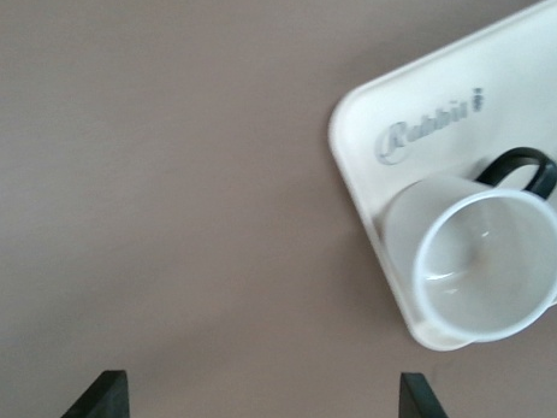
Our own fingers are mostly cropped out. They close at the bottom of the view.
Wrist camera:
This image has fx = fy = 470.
### Is the gripper going to be short of the tray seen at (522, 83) even after moving 20 inches in the direction it points? Return JSON.
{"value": false}

### How do I reposition the tool tip sideways and up or down so it's aimed at the tray in inches? Return JSON. Use signs: + is right and down.
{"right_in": 7, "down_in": -6}

### Distance from the end of the fingers to the cup, please. Give it in inches. Return JSON.
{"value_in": 10}

### Along the tool's pointing axis, how far past the tip is the black handle in inches? Return JSON.
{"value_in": 7}

